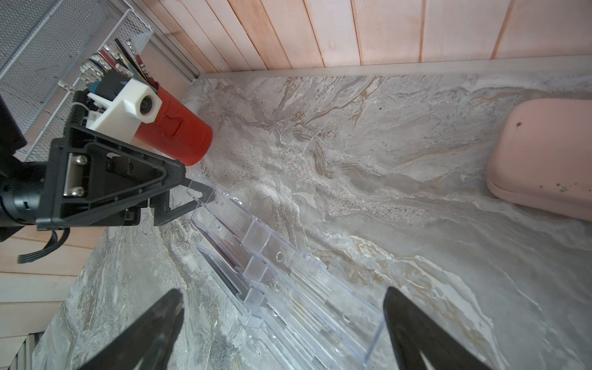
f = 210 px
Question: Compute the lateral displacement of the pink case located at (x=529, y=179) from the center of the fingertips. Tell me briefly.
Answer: Approximately 17.1 cm right.

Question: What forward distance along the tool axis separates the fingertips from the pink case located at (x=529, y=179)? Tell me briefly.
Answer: 7.0 cm.

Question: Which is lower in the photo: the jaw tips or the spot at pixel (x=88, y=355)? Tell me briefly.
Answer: The spot at pixel (x=88, y=355) is lower in the photo.

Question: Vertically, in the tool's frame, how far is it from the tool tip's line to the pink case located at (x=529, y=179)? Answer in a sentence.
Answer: Offset is 2.5 cm up.

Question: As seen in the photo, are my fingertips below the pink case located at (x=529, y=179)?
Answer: Yes.

